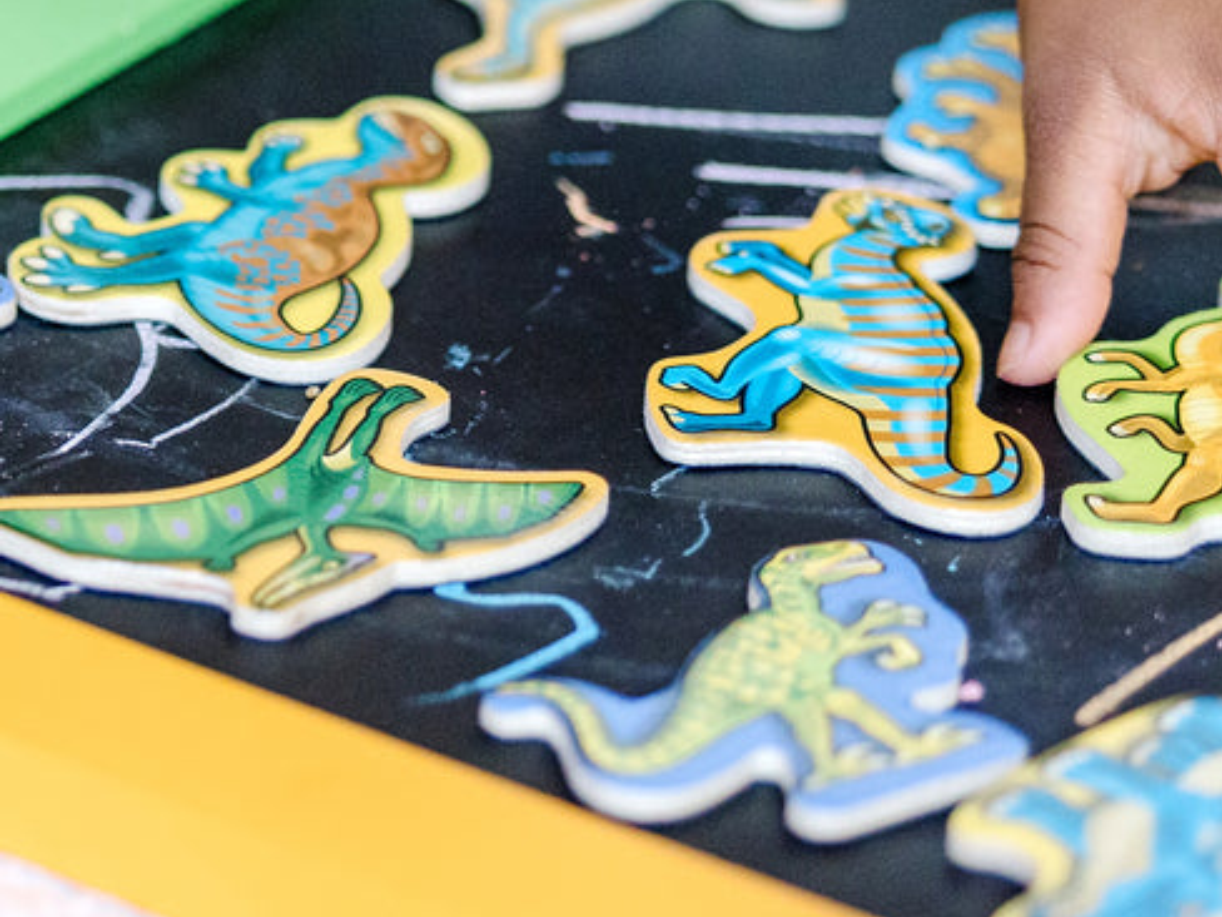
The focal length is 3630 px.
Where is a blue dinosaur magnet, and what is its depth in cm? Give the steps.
Pixel: (785, 705)
Endpoints: (489, 730), (960, 675)
Apparent span = √((960 − 489)² + (730 − 675)²) = 474 px
Real span ≈ 6.0 cm
Distance from the camera = focal length × real span / apparent span = 3630 × 6.0 / 474 = 45.9 cm
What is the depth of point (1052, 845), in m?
0.44
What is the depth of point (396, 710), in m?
0.47
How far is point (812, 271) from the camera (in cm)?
54.2
